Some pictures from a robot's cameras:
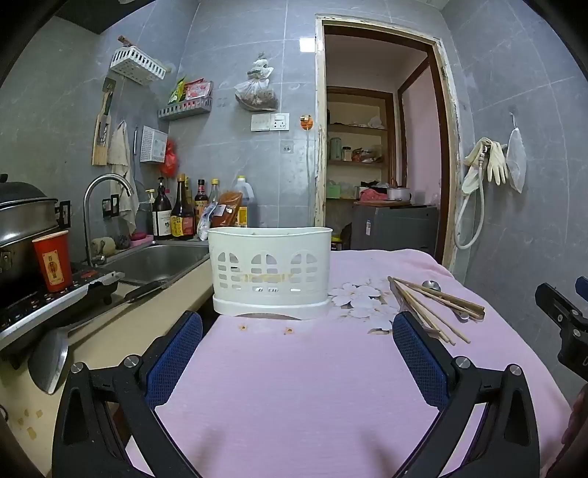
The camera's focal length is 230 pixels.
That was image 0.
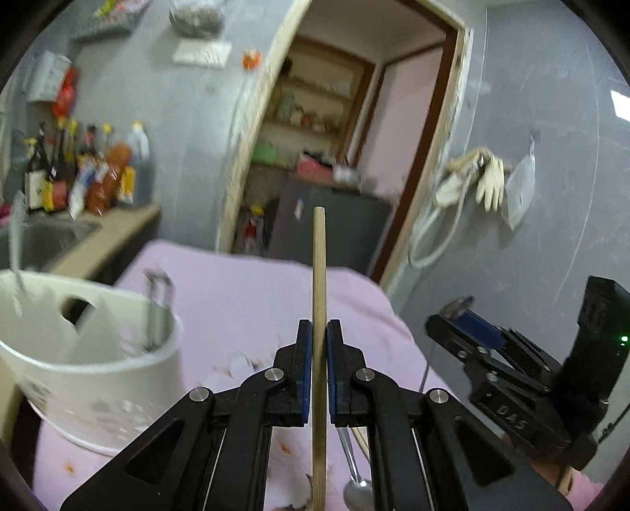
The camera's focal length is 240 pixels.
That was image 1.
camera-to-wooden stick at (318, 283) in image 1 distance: 13.9 centimeters
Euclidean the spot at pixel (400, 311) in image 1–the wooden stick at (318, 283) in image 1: 108.0 centimeters
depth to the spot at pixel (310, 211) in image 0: 98.3 centimeters
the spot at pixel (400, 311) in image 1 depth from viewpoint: 111.6 centimeters
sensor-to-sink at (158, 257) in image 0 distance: 75.1 centimeters
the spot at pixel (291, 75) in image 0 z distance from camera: 83.1 centimeters
